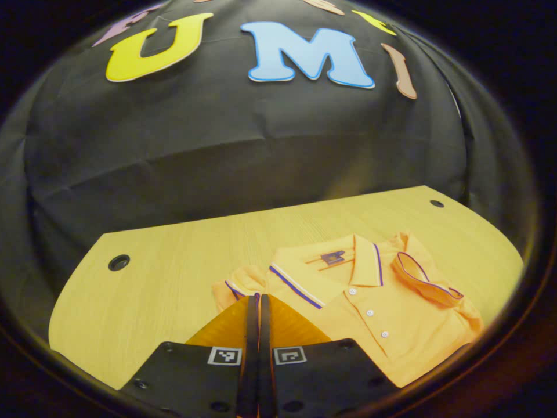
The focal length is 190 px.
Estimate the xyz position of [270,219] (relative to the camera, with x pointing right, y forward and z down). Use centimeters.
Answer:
(-1.6, 39.0, 2.4)

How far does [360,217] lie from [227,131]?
0.37 metres

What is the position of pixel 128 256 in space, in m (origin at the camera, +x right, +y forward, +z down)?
(-0.291, 0.264, 0.106)

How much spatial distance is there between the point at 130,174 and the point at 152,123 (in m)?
0.17

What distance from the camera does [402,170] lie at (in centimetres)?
54.3

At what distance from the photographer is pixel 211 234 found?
341 millimetres

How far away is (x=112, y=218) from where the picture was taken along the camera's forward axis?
40.5 cm

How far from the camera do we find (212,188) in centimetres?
44.5

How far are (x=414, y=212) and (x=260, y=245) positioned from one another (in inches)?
15.87

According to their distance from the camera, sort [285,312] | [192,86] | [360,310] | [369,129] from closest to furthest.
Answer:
[285,312] < [360,310] < [192,86] < [369,129]

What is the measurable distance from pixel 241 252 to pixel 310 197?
28.5 cm

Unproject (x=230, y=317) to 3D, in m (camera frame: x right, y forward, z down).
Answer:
(-0.030, 0.100, 0.081)

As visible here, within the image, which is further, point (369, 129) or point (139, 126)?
point (369, 129)

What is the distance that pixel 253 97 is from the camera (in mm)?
364

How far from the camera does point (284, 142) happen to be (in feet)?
1.39

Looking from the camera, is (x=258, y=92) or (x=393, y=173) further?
(x=393, y=173)

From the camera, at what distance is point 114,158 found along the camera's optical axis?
0.34 m

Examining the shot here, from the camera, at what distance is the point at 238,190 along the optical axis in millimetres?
460

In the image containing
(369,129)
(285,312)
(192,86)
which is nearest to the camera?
(285,312)

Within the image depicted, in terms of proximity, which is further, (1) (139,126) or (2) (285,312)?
(1) (139,126)

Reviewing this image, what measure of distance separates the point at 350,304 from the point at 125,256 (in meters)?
0.40

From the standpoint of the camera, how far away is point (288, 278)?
0.765ft

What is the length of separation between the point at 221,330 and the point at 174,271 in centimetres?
21.0
